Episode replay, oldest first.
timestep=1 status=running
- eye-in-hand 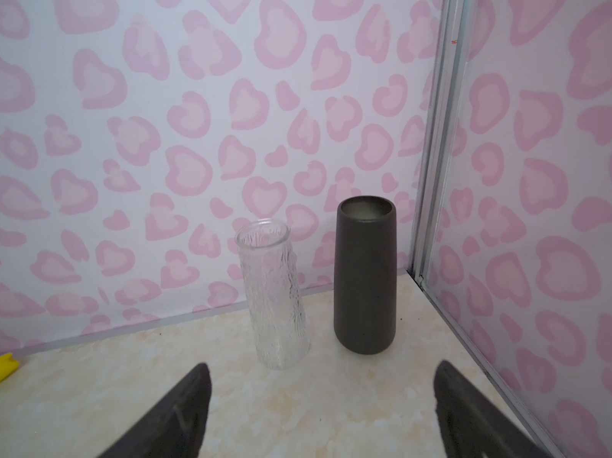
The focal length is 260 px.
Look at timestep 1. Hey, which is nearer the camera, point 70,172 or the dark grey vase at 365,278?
The dark grey vase at 365,278.
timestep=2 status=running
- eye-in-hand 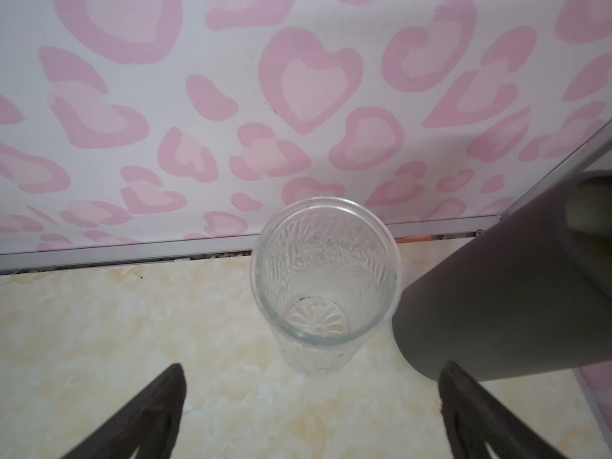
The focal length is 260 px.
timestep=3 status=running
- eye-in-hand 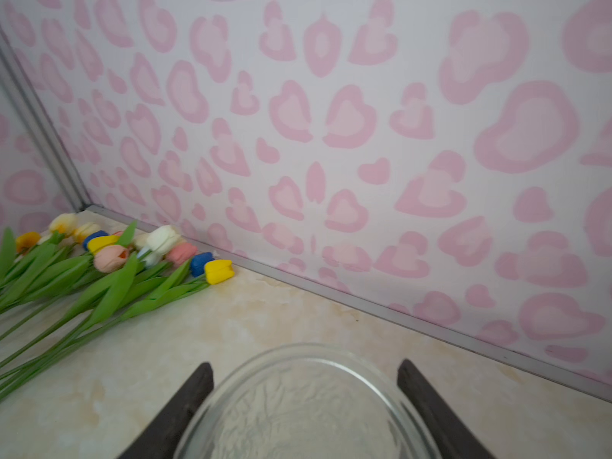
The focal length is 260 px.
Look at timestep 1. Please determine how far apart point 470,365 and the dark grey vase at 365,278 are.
20.5 cm.
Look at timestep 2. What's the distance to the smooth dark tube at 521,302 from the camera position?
12.5 cm.
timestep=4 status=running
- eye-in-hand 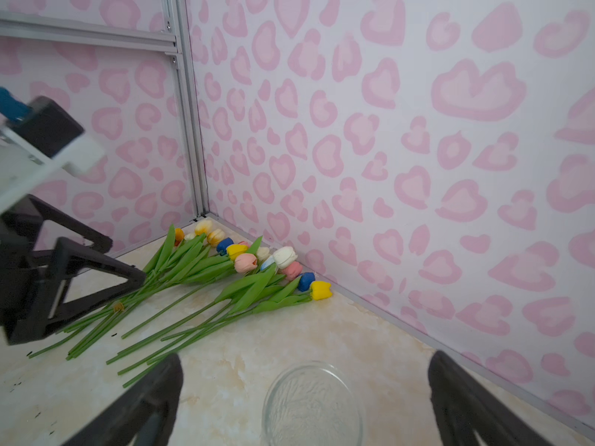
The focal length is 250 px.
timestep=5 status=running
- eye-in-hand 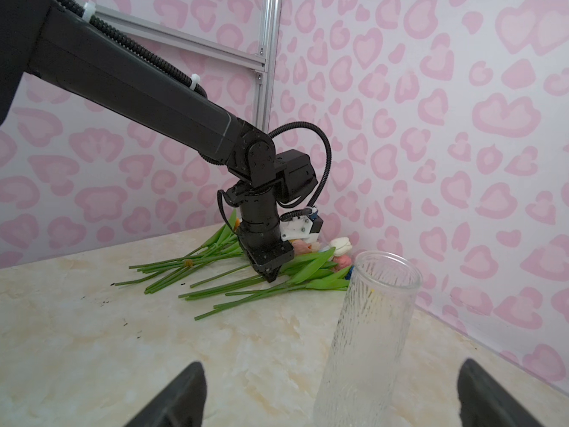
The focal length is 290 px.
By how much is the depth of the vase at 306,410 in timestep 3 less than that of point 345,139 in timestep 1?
33.0 cm.
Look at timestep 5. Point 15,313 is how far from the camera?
45.4 cm.
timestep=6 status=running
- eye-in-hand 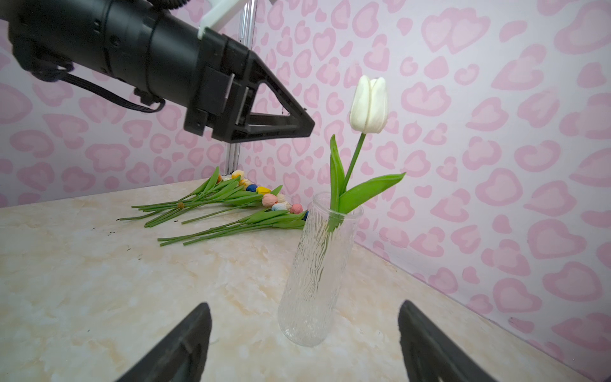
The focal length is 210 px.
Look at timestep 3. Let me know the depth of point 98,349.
32.5 cm.
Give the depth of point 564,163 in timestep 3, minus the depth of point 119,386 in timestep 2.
-3.8 cm.
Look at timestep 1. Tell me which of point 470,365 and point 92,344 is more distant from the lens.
Point 92,344.
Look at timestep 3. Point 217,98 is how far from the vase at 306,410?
35.2 cm.
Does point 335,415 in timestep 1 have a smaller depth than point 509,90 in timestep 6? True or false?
True.
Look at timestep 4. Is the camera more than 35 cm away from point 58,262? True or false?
False.
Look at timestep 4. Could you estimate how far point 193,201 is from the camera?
76.0 cm.
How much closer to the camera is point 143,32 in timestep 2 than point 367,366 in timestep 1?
21.2 cm.
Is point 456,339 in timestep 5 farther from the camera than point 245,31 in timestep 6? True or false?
False.
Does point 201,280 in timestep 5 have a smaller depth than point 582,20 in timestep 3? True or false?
False.
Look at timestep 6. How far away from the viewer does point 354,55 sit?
55.8 cm.
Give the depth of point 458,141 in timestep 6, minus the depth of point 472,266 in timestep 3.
14.9 cm.
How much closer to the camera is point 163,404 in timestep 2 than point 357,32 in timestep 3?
16.3 cm.
